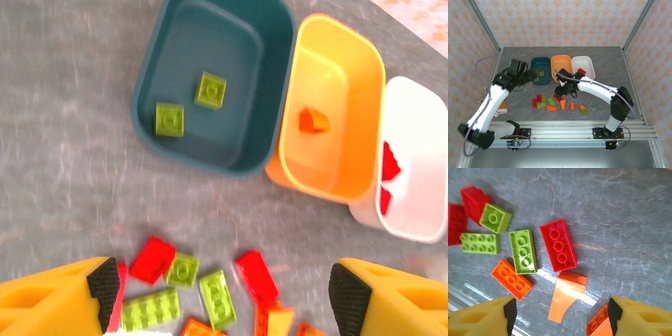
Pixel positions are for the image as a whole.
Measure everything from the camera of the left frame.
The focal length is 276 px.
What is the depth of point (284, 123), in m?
0.329
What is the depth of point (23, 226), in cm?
27.3
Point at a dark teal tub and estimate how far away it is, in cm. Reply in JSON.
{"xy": [231, 42], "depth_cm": 38.4}
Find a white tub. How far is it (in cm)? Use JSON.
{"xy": [420, 139], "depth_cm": 49.6}
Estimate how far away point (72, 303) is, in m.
0.067
